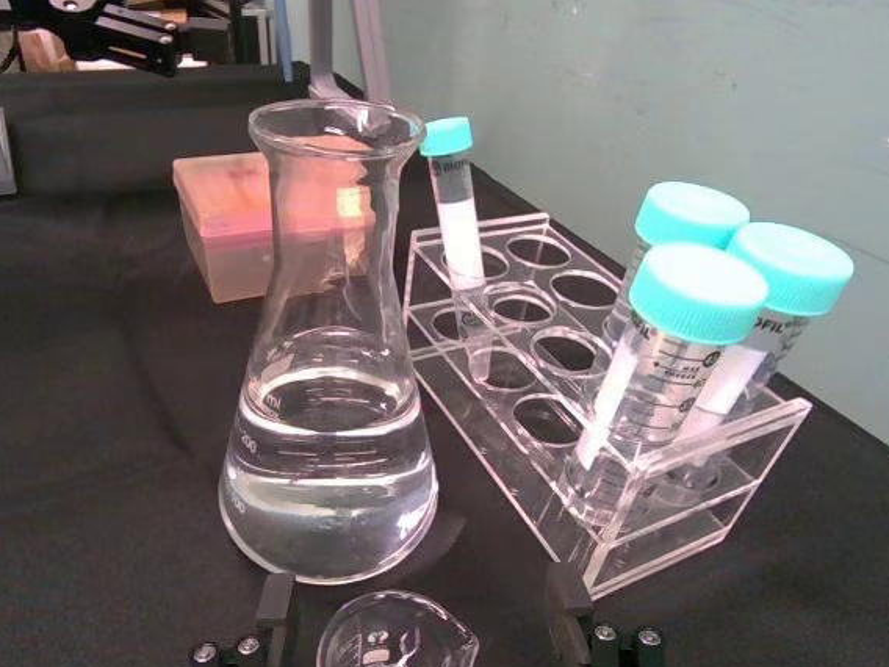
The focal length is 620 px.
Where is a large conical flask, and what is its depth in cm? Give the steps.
Position in the image: (327, 490)
Opposite edges: (327, 100), (327, 583)
Apparent size = 583 - 100 = 483 px
Actual size ≈ 15.8 cm
Depth = focal length * actual size / apparent size = 620 * 15.8 / 483 = 20.3 cm
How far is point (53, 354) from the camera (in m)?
0.309
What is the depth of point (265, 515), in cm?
20.7
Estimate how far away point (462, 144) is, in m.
0.250
